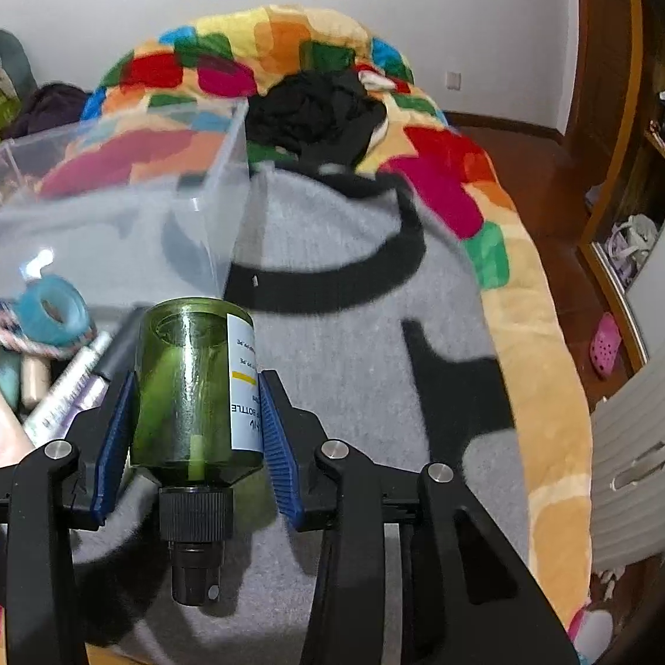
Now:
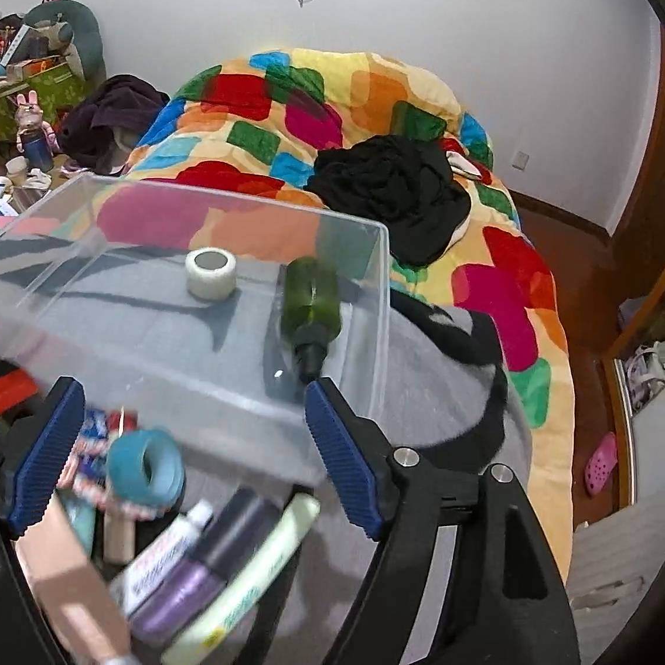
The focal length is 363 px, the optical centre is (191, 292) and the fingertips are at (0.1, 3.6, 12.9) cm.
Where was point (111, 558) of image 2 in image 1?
[27, 398]
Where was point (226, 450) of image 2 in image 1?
[132, 302]
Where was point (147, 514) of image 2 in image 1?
[57, 353]
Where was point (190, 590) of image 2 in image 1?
[88, 402]
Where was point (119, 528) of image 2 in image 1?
[33, 370]
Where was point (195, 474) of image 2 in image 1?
[107, 326]
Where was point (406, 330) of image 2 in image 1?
[295, 181]
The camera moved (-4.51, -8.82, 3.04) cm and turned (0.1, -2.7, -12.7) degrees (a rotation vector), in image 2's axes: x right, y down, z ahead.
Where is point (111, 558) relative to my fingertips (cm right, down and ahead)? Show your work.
Match in image 1: (27, 398)
Lens distortion: too large to triangulate
Depth by eye ≈ 13.2 cm
Right of the camera ≈ -3.7 cm
Down from the camera ≈ 12.3 cm
Offset = (right, down, depth) - fingertips = (-3.7, 12.3, 13.2) - (0.1, 3.6, 12.9) = (-3.8, 8.7, 0.3) cm
Between the fingers? no
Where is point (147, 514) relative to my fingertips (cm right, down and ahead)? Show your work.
Match in image 1: (57, 353)
Lens distortion: too large to triangulate
Depth by eye ≈ 14.6 cm
Right of the camera ≈ -2.1 cm
Down from the camera ≈ 10.4 cm
Offset = (right, down, depth) - fingertips = (-2.1, 10.4, 14.6) - (0.1, 3.6, 12.9) = (-2.2, 6.8, 1.7) cm
Between the fingers? no
